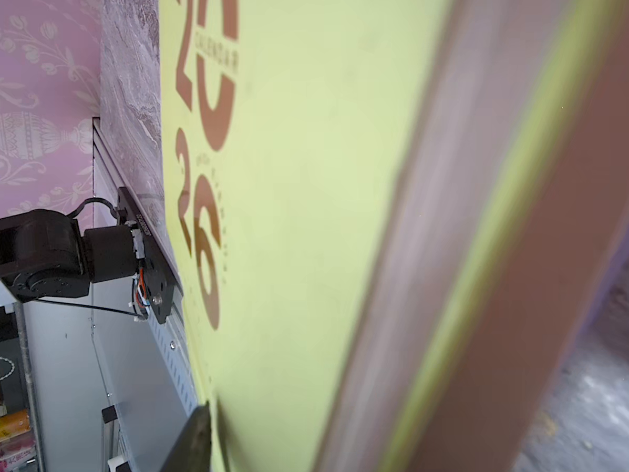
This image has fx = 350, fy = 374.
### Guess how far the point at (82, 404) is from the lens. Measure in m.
1.025

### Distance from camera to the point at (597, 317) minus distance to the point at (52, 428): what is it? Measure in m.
-0.895

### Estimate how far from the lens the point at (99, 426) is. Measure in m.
1.119

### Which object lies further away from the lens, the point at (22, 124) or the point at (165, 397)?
point at (22, 124)

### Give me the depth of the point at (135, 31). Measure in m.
0.370

